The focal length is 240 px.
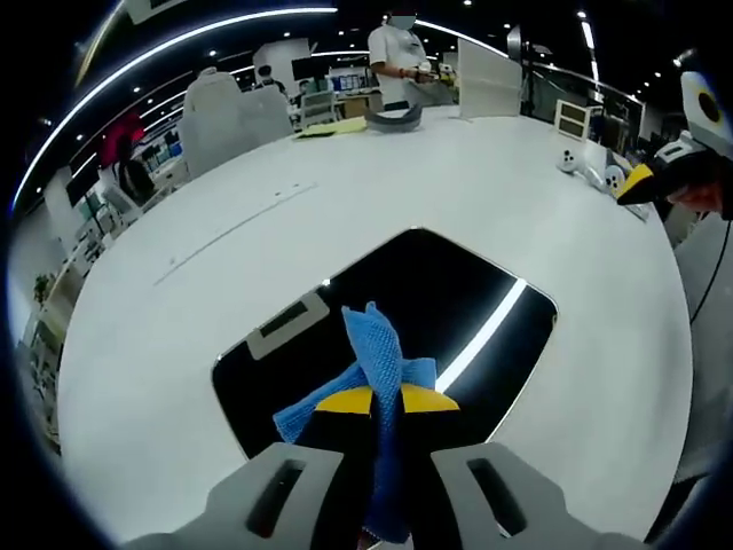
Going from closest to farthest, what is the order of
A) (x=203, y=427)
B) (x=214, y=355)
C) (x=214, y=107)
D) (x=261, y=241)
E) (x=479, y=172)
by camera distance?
(x=203, y=427), (x=214, y=355), (x=261, y=241), (x=479, y=172), (x=214, y=107)

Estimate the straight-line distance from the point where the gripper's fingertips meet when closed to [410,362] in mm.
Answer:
21

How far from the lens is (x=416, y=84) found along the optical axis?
1.063m

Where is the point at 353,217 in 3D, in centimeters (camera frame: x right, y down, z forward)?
(-3.0, -7.2, 26.9)

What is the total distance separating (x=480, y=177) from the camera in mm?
329

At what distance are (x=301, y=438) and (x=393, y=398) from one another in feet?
0.152

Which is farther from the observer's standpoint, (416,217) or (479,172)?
(479,172)

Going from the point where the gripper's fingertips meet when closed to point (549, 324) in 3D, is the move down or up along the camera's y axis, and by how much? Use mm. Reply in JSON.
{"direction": "up", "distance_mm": 18}

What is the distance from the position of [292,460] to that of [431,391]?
0.066m

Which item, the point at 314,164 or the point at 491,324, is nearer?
the point at 491,324

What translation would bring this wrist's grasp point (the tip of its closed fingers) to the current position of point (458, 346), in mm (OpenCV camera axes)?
(53, -9, 19)

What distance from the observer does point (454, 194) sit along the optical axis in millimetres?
290

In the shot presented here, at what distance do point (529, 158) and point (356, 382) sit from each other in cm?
56.0

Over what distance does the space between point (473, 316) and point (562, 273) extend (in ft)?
0.376

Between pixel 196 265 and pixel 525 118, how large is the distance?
1.639 m

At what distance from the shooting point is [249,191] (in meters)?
0.385

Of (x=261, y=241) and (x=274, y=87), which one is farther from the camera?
(x=274, y=87)

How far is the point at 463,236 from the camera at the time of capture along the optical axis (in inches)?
8.91

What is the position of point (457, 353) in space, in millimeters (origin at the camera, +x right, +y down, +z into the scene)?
(49, 45, 140)

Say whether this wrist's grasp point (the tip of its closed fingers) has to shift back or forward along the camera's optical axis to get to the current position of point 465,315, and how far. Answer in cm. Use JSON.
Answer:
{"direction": "forward", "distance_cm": 3.4}

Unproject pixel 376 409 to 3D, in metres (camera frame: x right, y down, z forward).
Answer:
(-0.001, 0.054, 0.092)

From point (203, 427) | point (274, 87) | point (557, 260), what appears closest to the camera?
point (203, 427)

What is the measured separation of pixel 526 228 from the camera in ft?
0.757

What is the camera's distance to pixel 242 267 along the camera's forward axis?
0.747 ft

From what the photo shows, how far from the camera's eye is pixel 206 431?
11.1 centimetres

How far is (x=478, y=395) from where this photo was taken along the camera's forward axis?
0.392 ft

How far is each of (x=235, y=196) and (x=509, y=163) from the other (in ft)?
1.746
